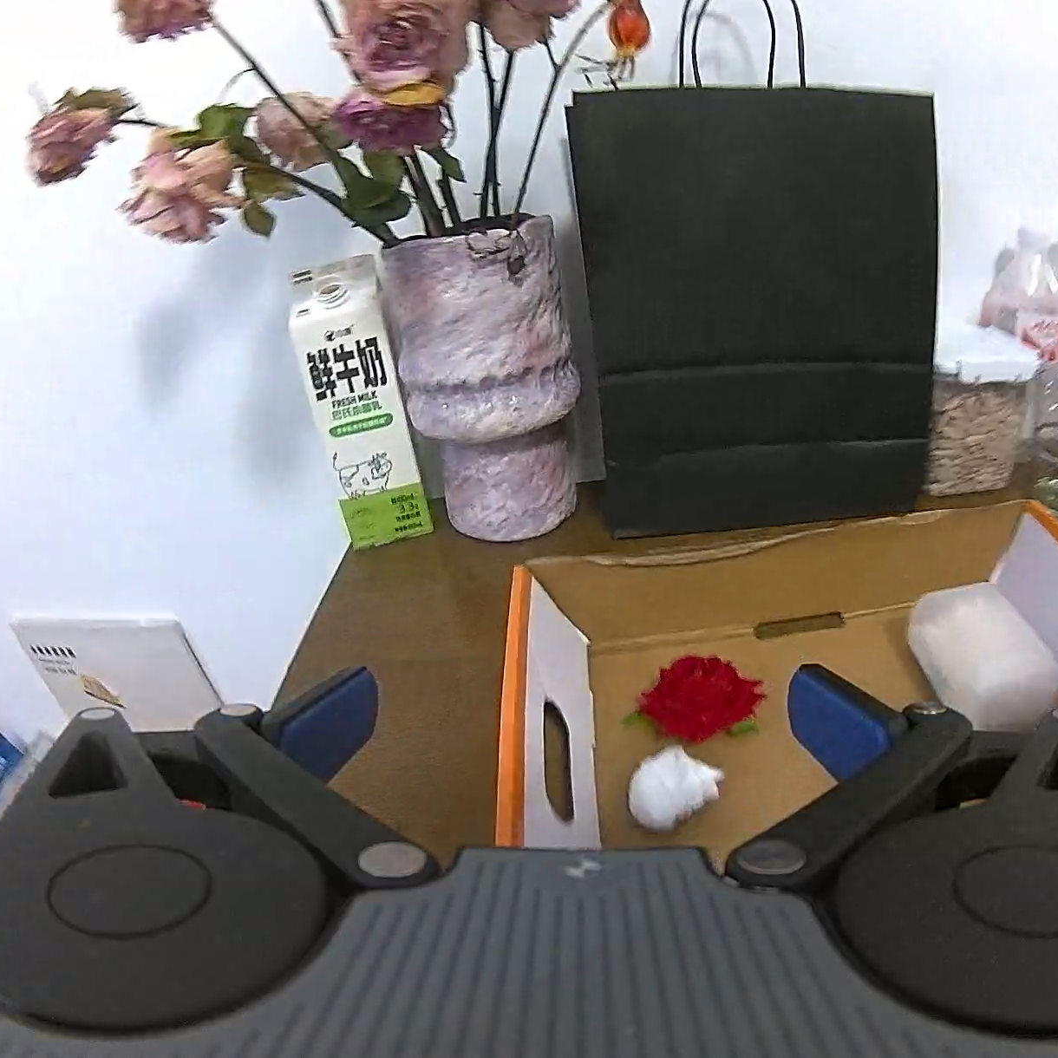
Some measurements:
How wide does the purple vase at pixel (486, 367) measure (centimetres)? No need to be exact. approx. 13 centimetres
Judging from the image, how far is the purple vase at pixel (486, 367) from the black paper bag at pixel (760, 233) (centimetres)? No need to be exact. approx. 21 centimetres
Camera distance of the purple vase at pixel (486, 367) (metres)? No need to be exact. approx. 0.43 metres
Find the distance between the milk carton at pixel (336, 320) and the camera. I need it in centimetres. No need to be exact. approx. 45 centimetres
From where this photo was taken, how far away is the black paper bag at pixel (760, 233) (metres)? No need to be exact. approx. 0.40 metres
